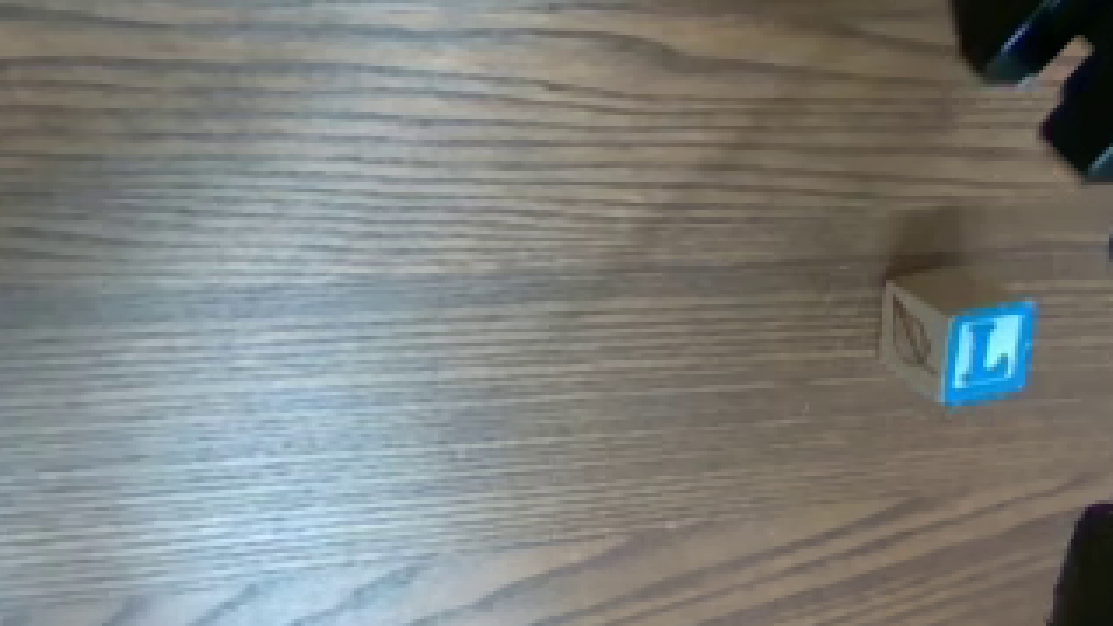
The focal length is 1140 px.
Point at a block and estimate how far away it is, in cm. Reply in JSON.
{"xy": [953, 319], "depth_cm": 32.6}
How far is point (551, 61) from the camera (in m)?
0.300
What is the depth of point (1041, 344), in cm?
38.4
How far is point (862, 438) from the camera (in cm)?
37.2
